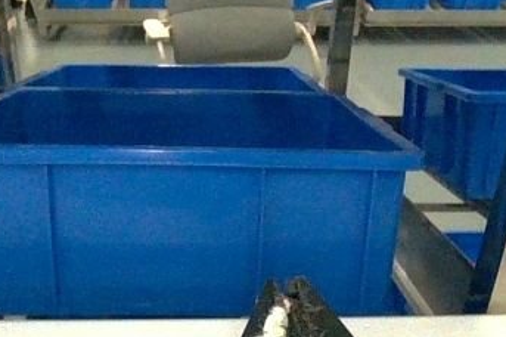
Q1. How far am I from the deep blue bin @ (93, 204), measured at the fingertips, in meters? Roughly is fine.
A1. 0.44 meters in a straight line.

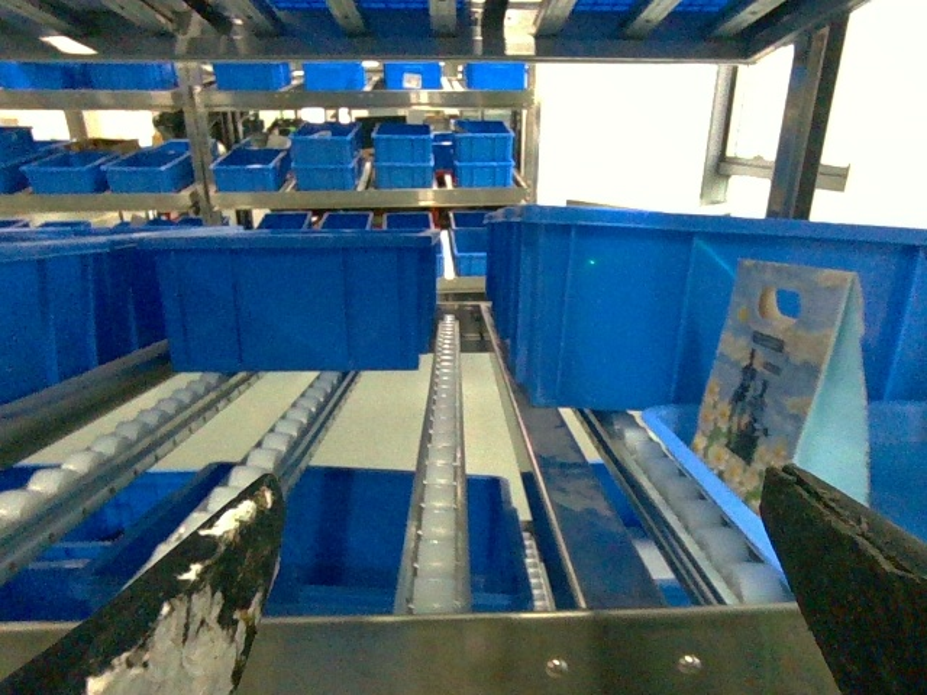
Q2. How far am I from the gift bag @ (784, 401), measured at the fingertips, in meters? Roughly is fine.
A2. 0.28 meters in a straight line.

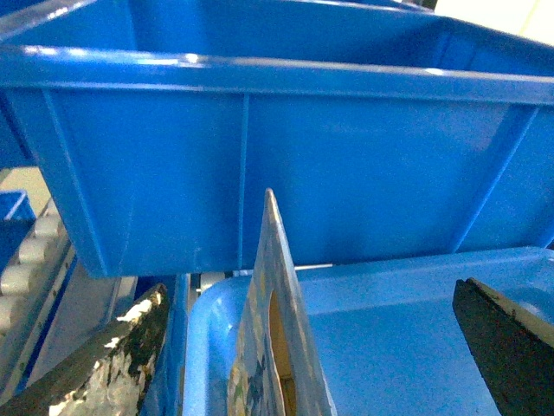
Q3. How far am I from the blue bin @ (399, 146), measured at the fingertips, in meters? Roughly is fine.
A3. 0.16 meters in a straight line.

